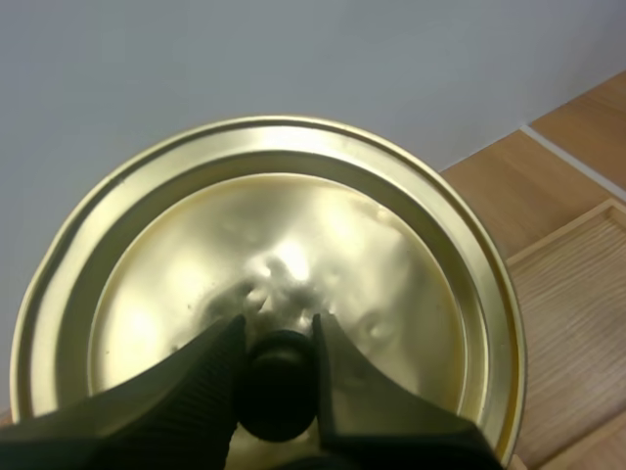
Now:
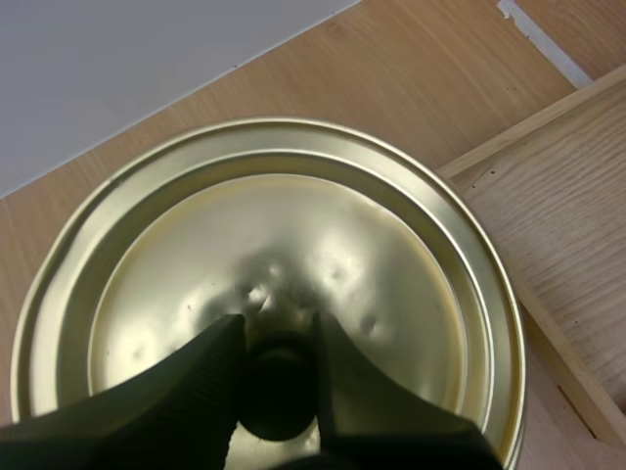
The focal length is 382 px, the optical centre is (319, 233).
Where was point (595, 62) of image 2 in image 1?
[509, 247]
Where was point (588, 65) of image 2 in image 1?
[505, 249]
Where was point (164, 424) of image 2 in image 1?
on the gripper
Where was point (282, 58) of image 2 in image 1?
hidden
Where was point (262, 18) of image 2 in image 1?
hidden
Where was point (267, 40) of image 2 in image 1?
hidden
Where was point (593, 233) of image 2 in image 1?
hidden
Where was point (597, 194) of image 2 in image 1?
hidden
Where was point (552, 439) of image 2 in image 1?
out of view
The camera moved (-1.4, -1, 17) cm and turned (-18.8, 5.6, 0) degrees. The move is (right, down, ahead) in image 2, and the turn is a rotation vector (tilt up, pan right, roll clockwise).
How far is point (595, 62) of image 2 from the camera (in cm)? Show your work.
In image 1: (509, 247)
Lens distortion: small
With the camera's turn undone = (509, 247) rotated by (18.8, -5.6, 0) degrees = (471, 120)
Shift in x = 471 − 595 = -124 px
Pixels from centre = 471 − 319 = 152 px
Depth = (focal length × move right − pixels from centre × move ahead) / shift = (382 × (-1.4) − 152 × 17) / (-124) = (-534.8 − 2584) / (-124) = -3118.8 / (-124) = 25.2 cm
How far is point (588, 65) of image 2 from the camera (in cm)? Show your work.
In image 1: (505, 249)
Lens distortion: small
With the camera's turn undone = (505, 249) rotated by (18.8, -5.6, 0) degrees = (467, 123)
Shift in x = 467 − 588 = -121 px
Pixels from centre = 467 − 319 = 148 px
Depth = (focal length × move right − pixels from centre × move ahead) / shift = (382 × (-1.4) − 148 × 17) / (-121) = (-534.8 − 2516) / (-121) = -3050.8 / (-121) = 25.2 cm
